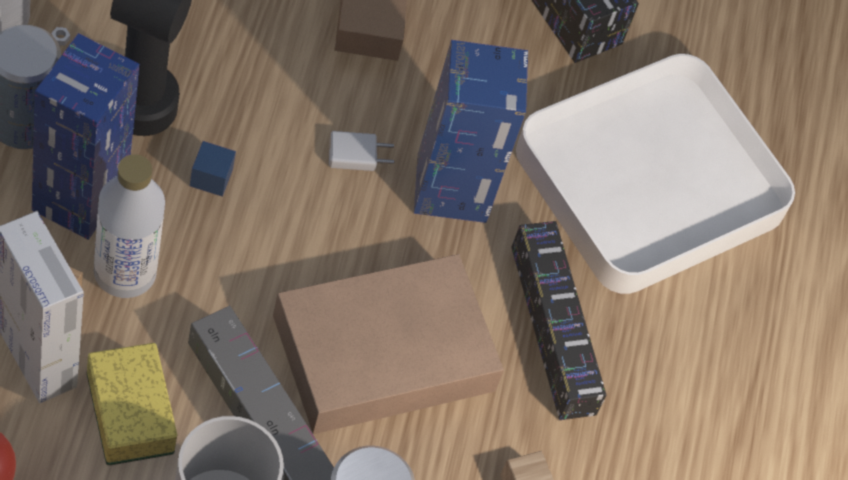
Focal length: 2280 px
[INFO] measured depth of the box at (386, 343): 6.9 feet
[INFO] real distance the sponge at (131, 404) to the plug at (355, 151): 1.2 feet
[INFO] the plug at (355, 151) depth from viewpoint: 7.4 feet
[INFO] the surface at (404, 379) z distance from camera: 6.9 feet
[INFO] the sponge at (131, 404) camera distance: 6.7 feet
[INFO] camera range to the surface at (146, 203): 6.7 feet
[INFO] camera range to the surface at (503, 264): 7.3 feet
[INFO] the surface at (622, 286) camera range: 7.3 feet
